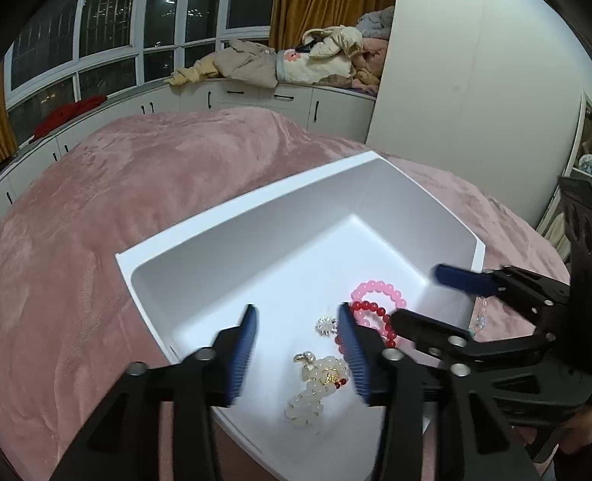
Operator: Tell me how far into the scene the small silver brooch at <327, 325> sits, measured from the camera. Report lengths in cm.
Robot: About 21.4 cm.
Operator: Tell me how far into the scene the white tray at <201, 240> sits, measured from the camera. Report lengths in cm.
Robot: About 13.8 cm.
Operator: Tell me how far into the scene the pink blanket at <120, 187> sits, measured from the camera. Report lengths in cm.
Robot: About 25.2 cm.
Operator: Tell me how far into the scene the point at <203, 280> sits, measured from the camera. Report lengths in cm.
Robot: About 16.6 cm.
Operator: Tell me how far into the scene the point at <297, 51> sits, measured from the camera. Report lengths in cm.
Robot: About 107.1 cm.
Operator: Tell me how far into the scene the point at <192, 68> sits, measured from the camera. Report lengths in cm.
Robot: About 125.8 cm.
